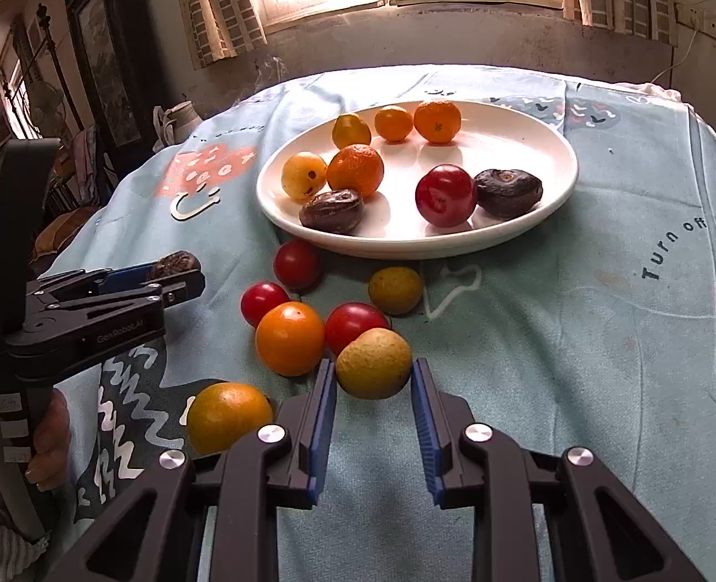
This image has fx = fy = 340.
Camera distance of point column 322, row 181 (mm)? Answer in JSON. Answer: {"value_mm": 252}
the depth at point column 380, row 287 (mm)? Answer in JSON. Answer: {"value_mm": 176}
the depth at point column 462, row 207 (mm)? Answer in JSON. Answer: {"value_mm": 188}
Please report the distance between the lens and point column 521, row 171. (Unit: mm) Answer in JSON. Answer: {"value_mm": 199}
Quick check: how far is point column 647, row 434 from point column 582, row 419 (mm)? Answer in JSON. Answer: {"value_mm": 34}
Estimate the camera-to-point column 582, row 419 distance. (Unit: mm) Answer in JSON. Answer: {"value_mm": 114}
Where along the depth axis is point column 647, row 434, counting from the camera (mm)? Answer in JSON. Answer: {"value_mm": 96}
